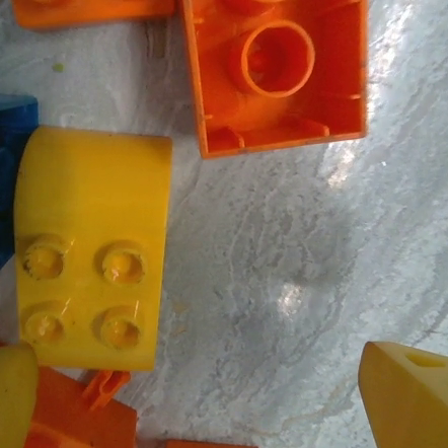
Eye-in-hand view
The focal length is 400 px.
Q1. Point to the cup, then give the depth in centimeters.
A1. The camera can't see the cup from here.

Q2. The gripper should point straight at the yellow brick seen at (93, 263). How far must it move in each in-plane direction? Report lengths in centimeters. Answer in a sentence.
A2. Shift 2.2cm left and 2.7cm up.

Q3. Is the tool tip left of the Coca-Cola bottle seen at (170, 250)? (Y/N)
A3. I don't see the Coca-Cola bottle anywhere in the frame.

